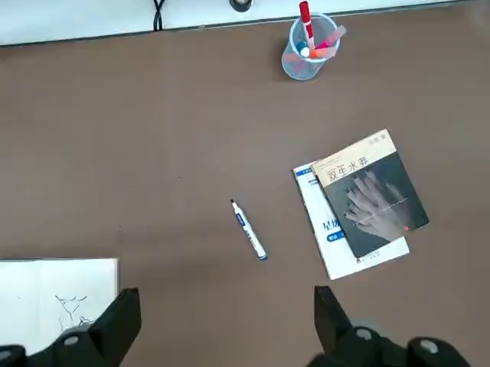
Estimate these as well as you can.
**Would a 280 millimetres advance of the TCP along its approach vector fall short of the marker at (243,222)?
1) Yes
2) No**
1) Yes

**Are the gripper and the marker at (243,222) aligned to within 40 millimetres?
1) Yes
2) No**
2) No

